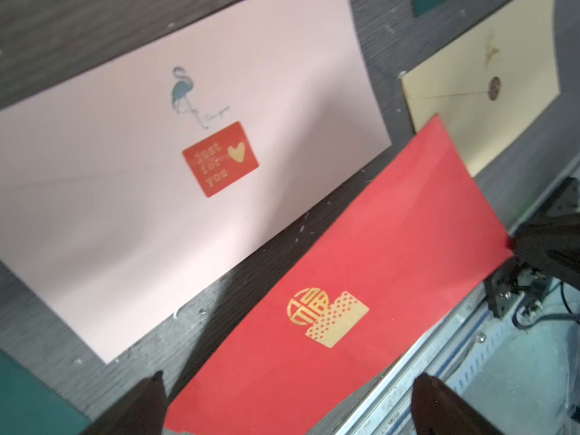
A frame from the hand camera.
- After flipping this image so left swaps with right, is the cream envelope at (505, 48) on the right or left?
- Left.
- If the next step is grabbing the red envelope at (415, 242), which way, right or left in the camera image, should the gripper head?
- Right.
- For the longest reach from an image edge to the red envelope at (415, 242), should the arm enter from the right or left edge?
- Left.
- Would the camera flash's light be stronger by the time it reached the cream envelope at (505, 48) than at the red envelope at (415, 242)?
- No.
